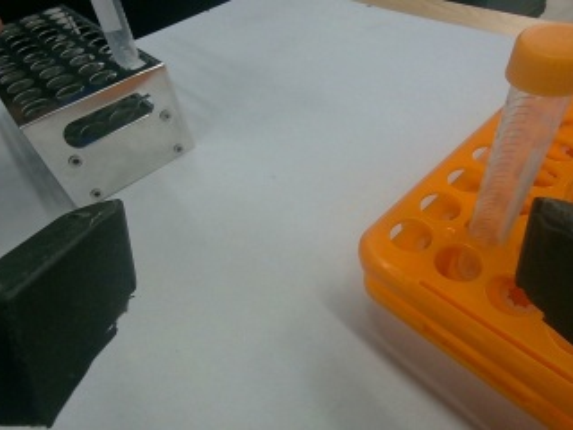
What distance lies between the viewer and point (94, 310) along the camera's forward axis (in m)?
0.074

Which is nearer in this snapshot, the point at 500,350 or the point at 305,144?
the point at 500,350

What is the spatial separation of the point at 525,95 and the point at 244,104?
11.18 inches

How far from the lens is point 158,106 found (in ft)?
0.946

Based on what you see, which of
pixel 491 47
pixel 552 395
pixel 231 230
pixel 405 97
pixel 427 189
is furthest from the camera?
pixel 491 47

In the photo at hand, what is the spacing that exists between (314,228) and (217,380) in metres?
0.104

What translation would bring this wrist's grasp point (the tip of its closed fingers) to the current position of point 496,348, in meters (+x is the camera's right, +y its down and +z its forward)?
(0.061, 0.040, 0.021)

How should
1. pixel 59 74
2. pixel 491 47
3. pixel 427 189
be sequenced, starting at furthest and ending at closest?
pixel 491 47 > pixel 59 74 > pixel 427 189

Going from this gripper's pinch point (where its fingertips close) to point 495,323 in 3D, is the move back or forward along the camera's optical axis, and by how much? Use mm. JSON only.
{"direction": "forward", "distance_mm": 22}

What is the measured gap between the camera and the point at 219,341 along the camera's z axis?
202 mm

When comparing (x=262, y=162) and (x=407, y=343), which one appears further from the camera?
(x=262, y=162)

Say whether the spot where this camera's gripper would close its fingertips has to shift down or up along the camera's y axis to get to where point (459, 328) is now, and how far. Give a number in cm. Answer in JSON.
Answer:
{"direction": "down", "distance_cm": 3.6}

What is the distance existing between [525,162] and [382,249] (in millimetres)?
63

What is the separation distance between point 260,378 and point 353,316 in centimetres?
5.5

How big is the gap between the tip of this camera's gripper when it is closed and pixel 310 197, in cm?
15.3

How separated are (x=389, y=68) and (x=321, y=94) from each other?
0.073 m

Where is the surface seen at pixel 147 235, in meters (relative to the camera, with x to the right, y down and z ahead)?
(-0.093, 0.014, 0.264)

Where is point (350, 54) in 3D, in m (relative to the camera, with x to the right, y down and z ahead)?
(0.066, -0.165, 0.399)

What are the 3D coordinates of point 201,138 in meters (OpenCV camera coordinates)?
(-0.072, -0.065, 0.334)

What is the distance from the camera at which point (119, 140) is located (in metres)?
0.282

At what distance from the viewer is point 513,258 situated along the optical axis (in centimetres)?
15.1

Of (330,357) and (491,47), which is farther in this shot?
(491,47)

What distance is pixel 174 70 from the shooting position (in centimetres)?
43.7

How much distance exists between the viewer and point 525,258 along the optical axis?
79 mm

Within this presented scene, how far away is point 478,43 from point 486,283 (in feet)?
1.054

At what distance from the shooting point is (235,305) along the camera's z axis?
0.215 m

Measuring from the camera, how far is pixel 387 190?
257 millimetres
